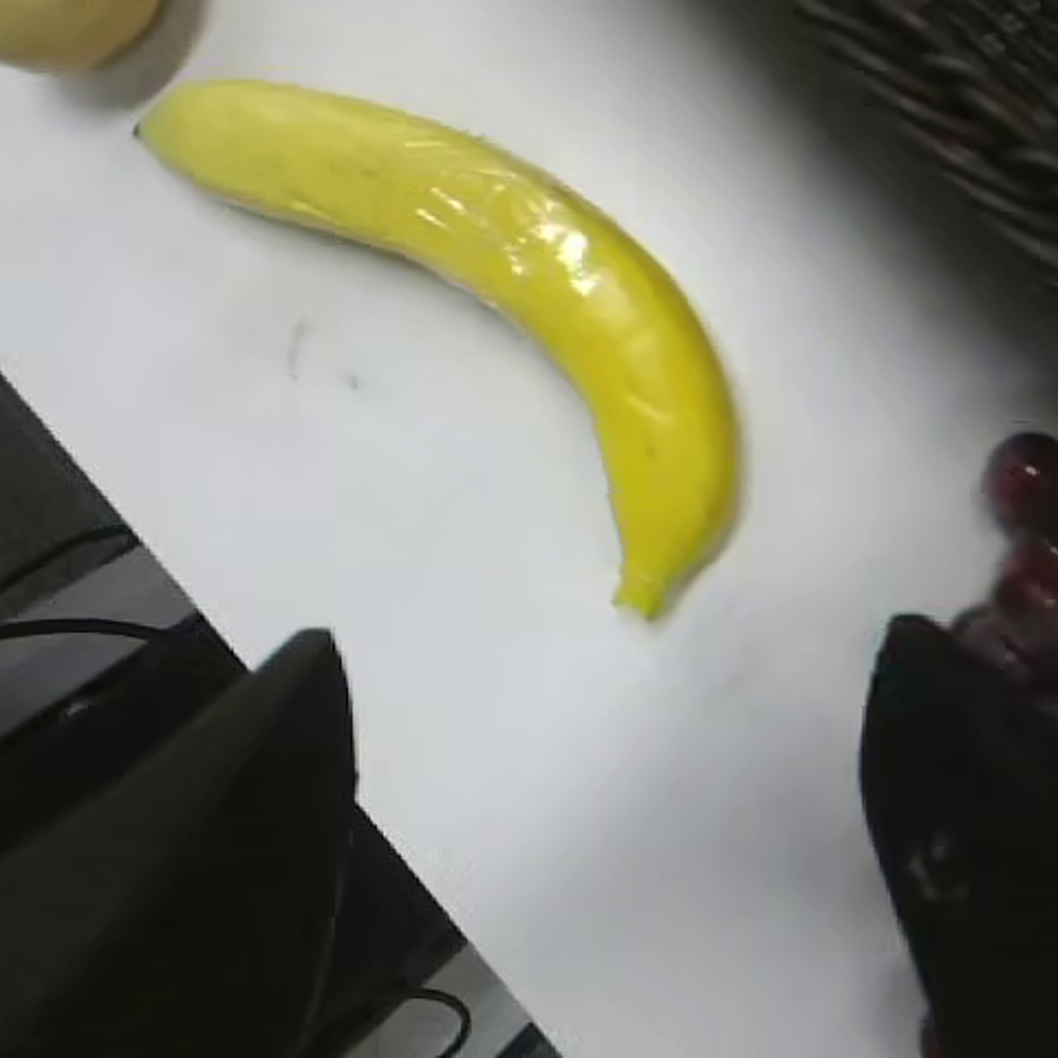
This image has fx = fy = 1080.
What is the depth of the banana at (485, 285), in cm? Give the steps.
Real size ≈ 14.6 cm
Edge pixels: (279, 84), (732, 526)
Size in the image = √((732 − 279)² + (526 − 84)²) = 633 px
Distance from the camera = focal length × real size ÷ size in the image = 1080 × 14.6 ÷ 633 = 24.9 cm
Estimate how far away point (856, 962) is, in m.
0.259
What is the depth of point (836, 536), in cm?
26.0
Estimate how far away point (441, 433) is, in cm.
27.7
